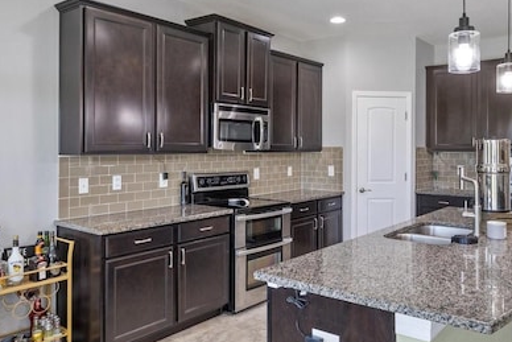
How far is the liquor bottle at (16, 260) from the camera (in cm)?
267.0
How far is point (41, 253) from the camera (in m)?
2.818
